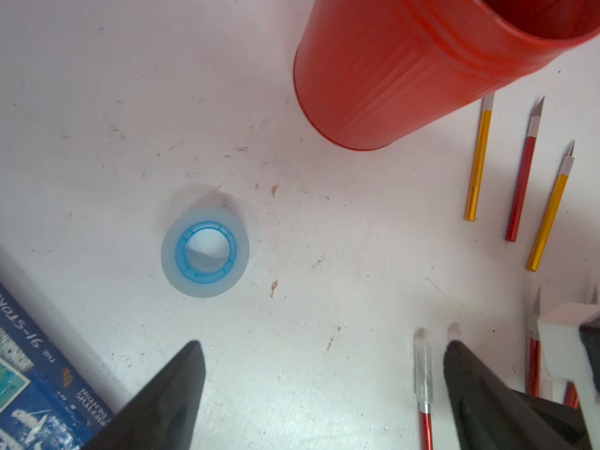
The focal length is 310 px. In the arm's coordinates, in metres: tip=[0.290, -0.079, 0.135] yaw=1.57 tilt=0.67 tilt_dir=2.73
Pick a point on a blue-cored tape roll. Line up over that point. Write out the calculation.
Blue-cored tape roll: at (201, 281)
Spot straight below the gripper: (269, 291)
Error right in the image ~ -0.043 m
Error up in the image ~ 0.010 m
Image right, in the arm's axes = (cos(yaw), sin(yaw)) = (cos(1.57), sin(1.57)) = (0.001, 1.000)
Image up, in the arm's axes = (-sin(yaw), cos(yaw)) = (-1.000, 0.001)
Move = error right * image right + error up * image up = -0.043 * (0.001, 1.000) + 0.010 * (-1.000, 0.001) = (-0.010, -0.043) m
Goal = tip + move = (0.290, -0.079) + (-0.010, -0.043) = (0.280, -0.122) m
Length of the move = sqrt((-0.010)**2 + (-0.043)**2) = 0.044 m
Lined up before moving (within 0.02 m)? 0.044 >= 0.02, so no
